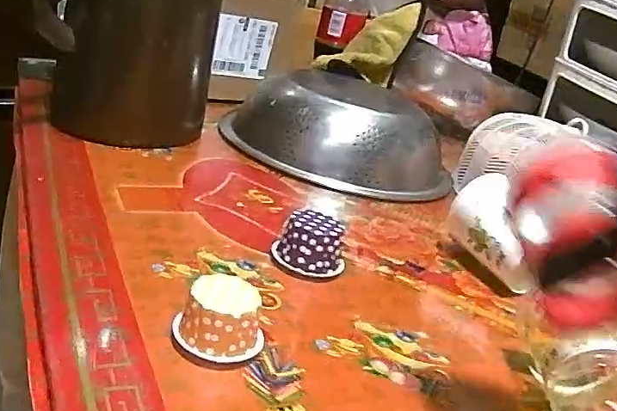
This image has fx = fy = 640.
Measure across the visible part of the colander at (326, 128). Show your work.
True span ≈ 21.3 cm
Edge pixels: (239, 107), (440, 157)
Span in pixels = sqrt((440 - 239)^2 + (157 - 107)^2) = 207 px
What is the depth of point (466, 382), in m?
0.37
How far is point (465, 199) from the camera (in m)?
0.49
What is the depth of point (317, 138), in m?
0.59
